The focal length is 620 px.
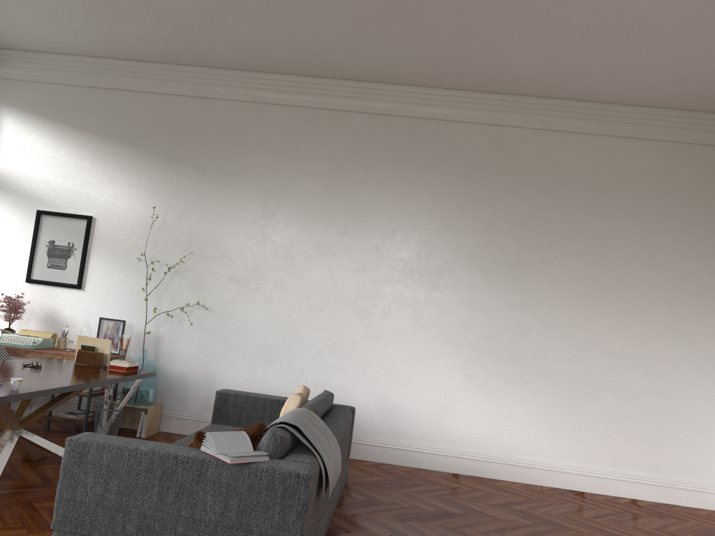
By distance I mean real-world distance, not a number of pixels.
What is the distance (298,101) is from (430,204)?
1831 mm

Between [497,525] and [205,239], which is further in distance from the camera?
[205,239]

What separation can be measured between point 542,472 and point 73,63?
22.1 ft

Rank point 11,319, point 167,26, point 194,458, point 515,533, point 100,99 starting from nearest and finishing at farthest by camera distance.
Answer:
point 194,458, point 515,533, point 167,26, point 11,319, point 100,99

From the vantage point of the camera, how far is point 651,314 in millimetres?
6293

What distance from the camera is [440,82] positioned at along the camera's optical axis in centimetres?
648

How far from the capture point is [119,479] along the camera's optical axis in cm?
300

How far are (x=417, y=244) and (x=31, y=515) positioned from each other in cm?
423

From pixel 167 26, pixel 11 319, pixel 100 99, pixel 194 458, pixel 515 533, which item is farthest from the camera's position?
pixel 100 99

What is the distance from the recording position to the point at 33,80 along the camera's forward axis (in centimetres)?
700

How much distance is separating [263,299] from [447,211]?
2.17m

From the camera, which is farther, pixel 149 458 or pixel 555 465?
pixel 555 465

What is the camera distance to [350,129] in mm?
6691

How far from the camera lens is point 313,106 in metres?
6.72

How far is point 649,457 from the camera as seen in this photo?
618 centimetres

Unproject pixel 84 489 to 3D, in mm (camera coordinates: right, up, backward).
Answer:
(-1328, -1014, -3015)

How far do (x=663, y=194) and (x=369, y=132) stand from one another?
123 inches

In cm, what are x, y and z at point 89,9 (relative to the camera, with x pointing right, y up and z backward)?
(-252, 256, -581)

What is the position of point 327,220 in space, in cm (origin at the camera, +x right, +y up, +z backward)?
(-33, 65, -663)

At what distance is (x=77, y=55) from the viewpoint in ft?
22.9

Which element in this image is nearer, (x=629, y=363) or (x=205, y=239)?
(x=629, y=363)

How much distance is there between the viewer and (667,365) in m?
6.24

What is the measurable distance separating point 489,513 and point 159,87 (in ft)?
18.1
